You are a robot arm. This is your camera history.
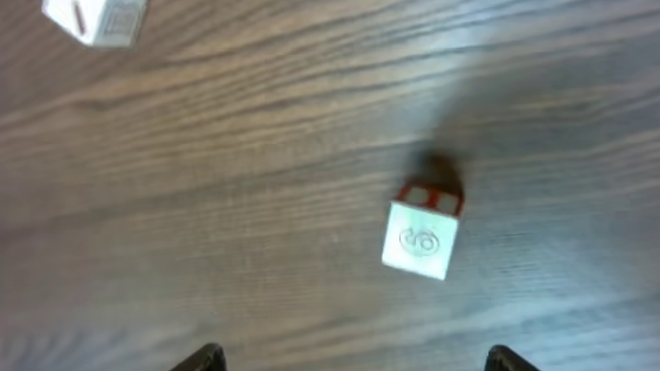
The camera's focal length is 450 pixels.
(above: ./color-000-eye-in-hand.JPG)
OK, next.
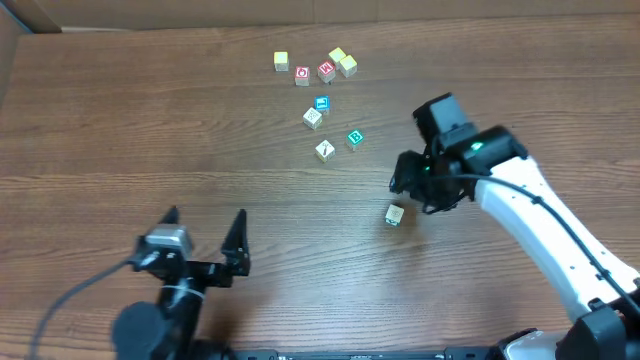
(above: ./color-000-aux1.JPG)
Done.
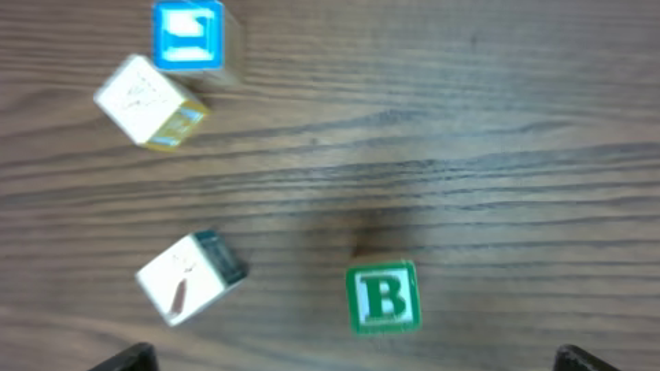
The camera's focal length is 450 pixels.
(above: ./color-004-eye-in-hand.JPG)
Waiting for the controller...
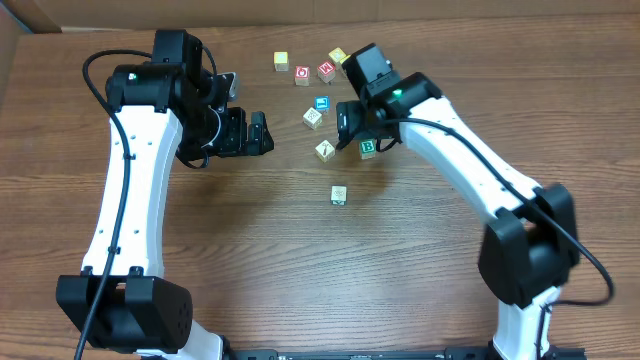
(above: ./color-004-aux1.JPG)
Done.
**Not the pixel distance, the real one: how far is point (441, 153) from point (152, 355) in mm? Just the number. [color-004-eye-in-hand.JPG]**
158

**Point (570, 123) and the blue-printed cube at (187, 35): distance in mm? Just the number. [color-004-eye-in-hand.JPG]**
178

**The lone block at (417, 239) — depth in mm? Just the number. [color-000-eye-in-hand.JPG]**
185

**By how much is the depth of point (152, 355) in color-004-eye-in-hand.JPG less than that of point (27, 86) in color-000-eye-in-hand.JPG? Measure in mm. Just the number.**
196

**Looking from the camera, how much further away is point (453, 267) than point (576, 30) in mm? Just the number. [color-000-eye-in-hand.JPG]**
47

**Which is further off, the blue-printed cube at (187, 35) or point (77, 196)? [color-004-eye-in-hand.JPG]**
point (77, 196)

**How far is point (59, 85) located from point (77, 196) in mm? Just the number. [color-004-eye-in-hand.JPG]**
59

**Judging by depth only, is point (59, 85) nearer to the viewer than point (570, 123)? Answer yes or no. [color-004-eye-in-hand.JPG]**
No.

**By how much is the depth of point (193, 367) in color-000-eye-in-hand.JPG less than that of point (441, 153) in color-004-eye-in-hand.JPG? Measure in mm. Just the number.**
132

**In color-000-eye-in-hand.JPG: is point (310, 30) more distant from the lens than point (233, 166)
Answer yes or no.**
No.

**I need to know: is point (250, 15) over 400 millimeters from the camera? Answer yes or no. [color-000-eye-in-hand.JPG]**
No.

